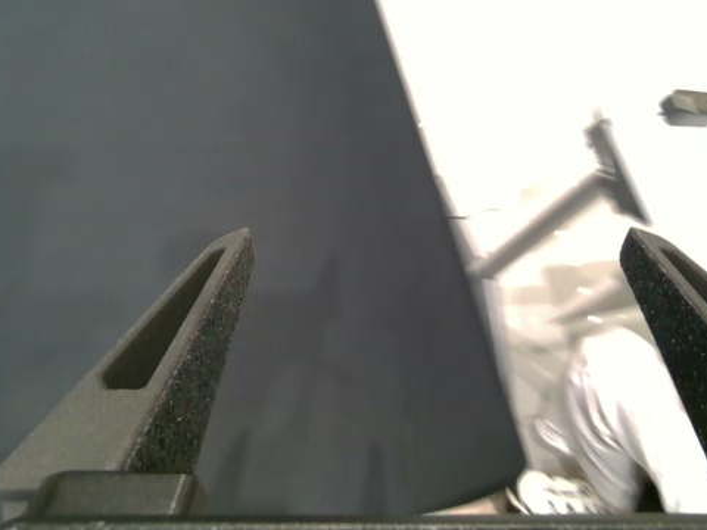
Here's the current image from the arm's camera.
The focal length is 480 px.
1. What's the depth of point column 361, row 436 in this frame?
37.2 cm
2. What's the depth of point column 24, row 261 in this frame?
37.1 cm
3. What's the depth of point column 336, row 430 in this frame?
37.0 cm
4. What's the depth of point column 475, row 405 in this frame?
40.3 cm
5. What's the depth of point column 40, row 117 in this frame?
41.8 cm
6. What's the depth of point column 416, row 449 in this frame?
37.7 cm
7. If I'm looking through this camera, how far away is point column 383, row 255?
43.8 cm
